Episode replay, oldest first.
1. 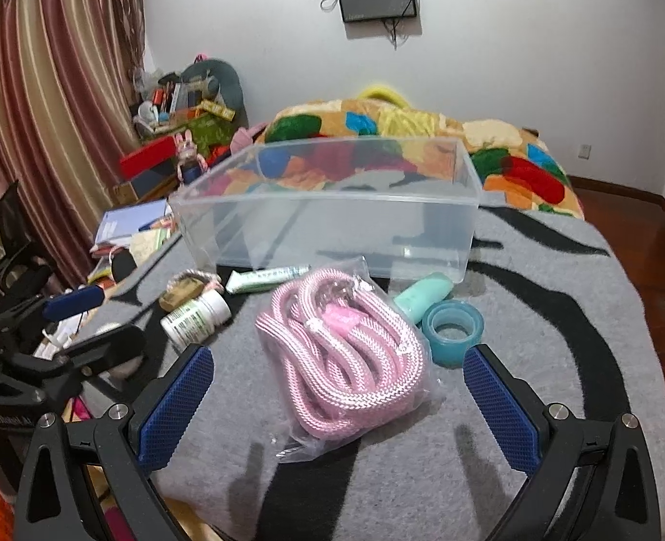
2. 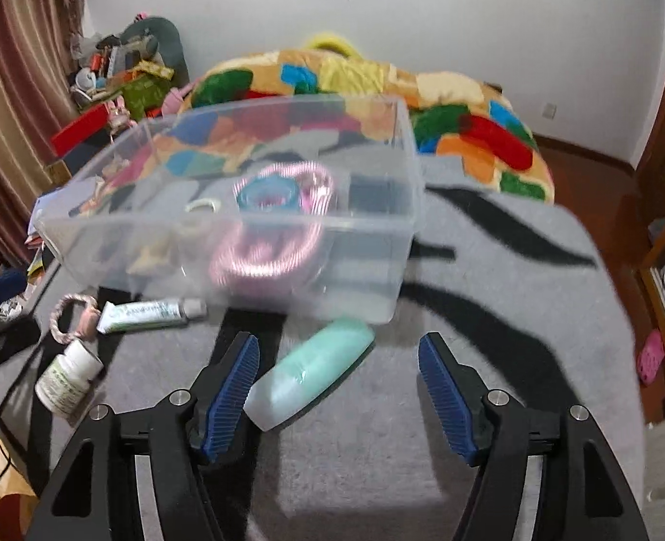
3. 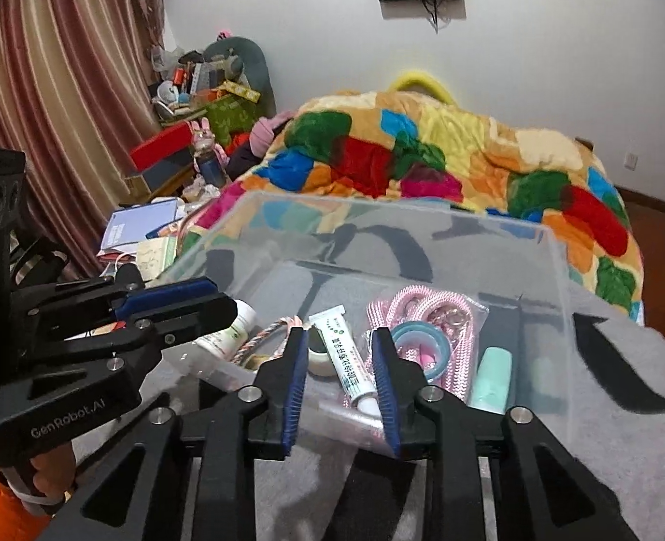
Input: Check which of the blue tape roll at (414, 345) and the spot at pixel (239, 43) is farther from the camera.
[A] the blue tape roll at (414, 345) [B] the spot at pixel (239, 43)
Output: [B] the spot at pixel (239, 43)
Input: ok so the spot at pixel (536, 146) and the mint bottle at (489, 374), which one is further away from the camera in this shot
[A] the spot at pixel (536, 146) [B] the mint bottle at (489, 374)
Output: [A] the spot at pixel (536, 146)
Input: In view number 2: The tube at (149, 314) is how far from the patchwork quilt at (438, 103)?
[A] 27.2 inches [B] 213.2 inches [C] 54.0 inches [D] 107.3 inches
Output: [A] 27.2 inches
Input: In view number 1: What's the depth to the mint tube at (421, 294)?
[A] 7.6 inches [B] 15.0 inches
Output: [A] 7.6 inches
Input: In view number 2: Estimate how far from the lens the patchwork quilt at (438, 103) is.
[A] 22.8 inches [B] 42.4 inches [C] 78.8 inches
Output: [A] 22.8 inches
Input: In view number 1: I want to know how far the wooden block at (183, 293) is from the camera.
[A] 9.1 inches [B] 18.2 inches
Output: [A] 9.1 inches
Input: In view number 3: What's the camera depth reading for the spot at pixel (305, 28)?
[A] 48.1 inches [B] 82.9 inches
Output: [A] 48.1 inches
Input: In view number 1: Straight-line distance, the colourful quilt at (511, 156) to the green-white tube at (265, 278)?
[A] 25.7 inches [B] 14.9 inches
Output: [A] 25.7 inches
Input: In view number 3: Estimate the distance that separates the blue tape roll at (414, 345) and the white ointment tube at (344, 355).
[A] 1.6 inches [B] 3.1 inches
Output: [A] 1.6 inches
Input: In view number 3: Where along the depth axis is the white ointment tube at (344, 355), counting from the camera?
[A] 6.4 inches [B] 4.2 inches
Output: [A] 6.4 inches
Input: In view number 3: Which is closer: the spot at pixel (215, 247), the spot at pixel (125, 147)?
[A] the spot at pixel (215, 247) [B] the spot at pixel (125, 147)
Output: [A] the spot at pixel (215, 247)
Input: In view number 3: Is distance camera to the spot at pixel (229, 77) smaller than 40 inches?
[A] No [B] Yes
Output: [A] No
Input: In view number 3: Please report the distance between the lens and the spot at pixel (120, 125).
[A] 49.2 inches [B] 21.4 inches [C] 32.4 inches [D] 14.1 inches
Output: [A] 49.2 inches
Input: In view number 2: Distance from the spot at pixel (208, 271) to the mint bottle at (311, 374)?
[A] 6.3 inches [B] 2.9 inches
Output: [B] 2.9 inches
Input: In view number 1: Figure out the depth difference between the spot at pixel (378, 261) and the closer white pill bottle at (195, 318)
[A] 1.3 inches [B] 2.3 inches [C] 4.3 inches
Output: [A] 1.3 inches
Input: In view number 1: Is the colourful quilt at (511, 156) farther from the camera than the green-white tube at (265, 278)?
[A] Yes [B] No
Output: [A] Yes
